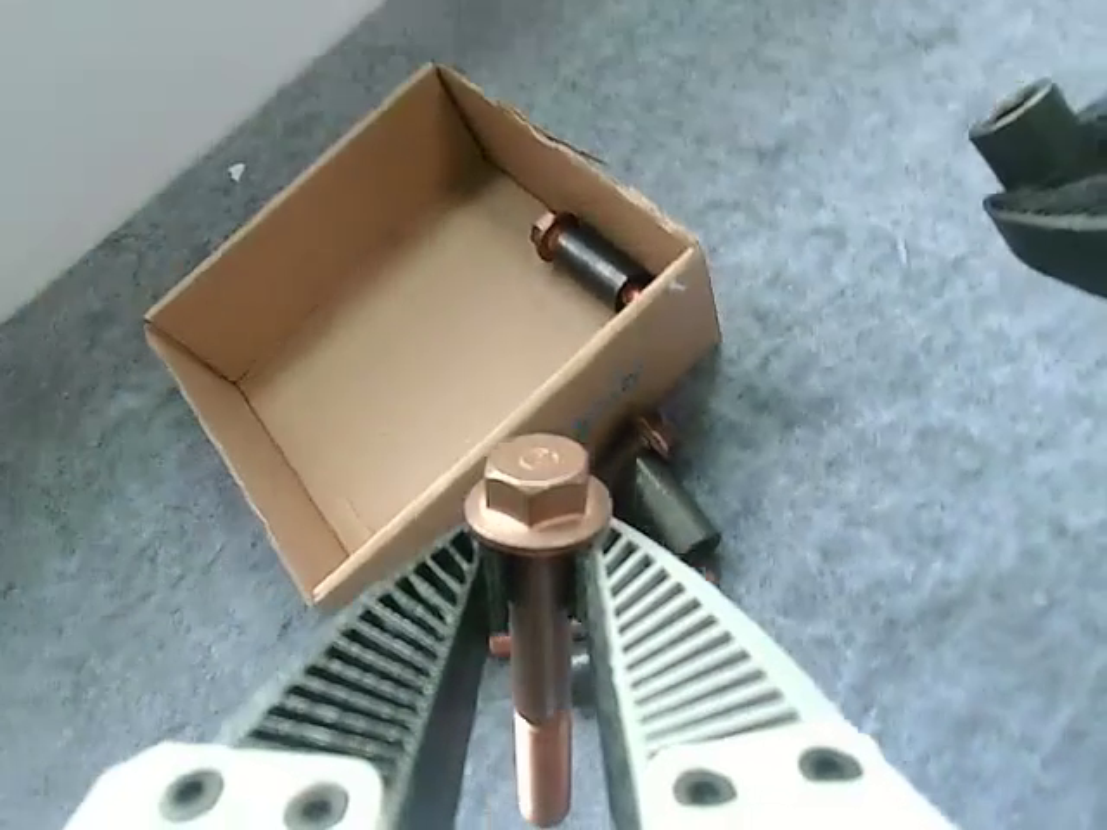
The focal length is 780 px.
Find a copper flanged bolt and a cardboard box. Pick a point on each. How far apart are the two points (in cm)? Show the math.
Copper flanged bolt: at (537, 509), depth ≈ 11.6 cm
Cardboard box: at (383, 329), depth ≈ 33.0 cm
Gap in the image plane ≈ 8.6 cm
Depth gap = 33.0 - 11.6 = 21.4 cm
Straight-line distance = √(gap in the image plane² + depth gap²) = √(8.6² + 21.4²) = 23.1 cm
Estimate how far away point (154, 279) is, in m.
0.398
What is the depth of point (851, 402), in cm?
25.2
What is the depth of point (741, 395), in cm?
26.6
